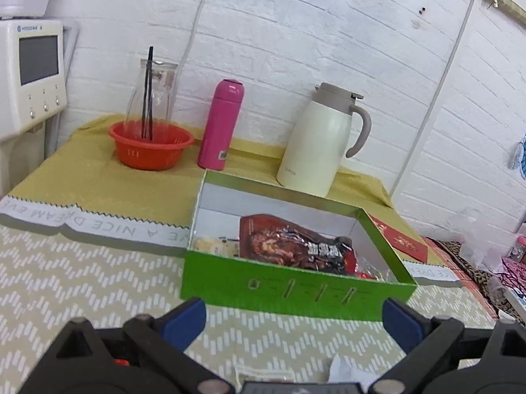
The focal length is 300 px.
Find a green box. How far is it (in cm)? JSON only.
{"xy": [229, 282], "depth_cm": 28.8}
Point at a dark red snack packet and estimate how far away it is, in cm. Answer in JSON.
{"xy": [270, 238], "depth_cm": 34.5}
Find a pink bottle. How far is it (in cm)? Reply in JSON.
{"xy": [229, 92], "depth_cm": 54.5}
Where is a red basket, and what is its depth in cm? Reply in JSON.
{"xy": [136, 153], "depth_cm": 47.1}
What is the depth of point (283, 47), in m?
0.59
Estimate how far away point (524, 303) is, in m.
0.74
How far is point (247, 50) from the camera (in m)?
0.58
